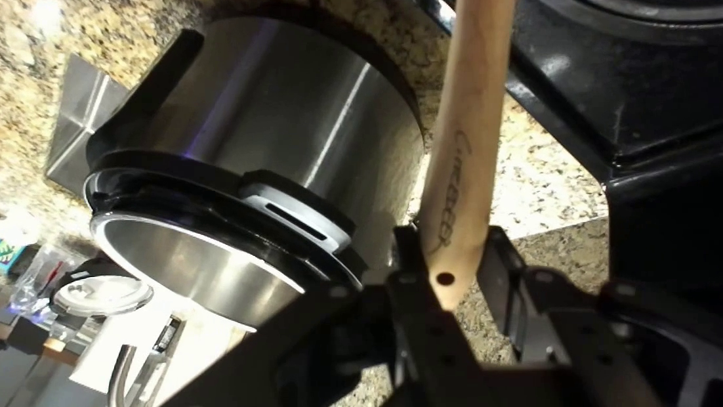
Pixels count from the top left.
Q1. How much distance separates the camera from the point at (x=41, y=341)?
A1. 215.1 centimeters

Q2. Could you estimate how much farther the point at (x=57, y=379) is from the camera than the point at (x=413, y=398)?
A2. 399.7 centimeters

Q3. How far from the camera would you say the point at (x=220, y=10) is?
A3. 42.9 centimeters

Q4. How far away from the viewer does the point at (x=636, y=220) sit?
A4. 33.5 centimeters

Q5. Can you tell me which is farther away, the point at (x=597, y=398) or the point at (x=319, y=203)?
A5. the point at (x=319, y=203)

